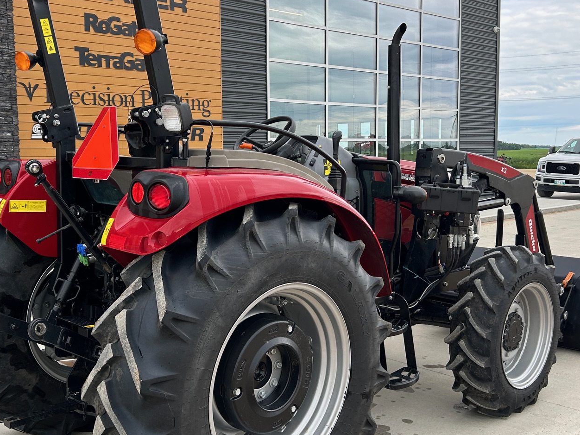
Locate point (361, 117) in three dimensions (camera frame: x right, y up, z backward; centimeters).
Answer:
(162, 227, -1438)

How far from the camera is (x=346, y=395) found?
258cm

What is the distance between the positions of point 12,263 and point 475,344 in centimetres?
235

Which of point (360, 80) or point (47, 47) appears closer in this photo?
point (47, 47)

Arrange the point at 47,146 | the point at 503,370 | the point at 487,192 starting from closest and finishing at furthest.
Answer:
the point at 503,370
the point at 487,192
the point at 47,146

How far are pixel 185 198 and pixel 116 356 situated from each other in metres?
0.54

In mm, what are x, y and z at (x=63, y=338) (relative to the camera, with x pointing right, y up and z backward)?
(-902, -483, -2514)

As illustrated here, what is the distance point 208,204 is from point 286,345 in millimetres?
675

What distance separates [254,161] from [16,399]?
1.68 meters

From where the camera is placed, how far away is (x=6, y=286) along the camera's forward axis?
2951mm

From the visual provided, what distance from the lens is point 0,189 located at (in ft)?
9.92

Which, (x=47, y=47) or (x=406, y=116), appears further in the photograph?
(x=406, y=116)

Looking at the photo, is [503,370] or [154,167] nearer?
[154,167]

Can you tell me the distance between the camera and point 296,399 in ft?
8.18

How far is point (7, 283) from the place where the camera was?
116 inches

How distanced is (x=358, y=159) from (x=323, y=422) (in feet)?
5.43

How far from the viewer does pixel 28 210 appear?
2.93 metres

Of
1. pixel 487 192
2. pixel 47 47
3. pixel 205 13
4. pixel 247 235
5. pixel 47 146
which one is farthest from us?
pixel 205 13

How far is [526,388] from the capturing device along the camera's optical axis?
141 inches

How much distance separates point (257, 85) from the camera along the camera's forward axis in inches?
481

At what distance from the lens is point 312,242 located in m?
2.36

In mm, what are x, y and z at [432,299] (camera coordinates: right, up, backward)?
(916, -523, -4088)

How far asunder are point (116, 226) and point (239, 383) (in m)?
0.71
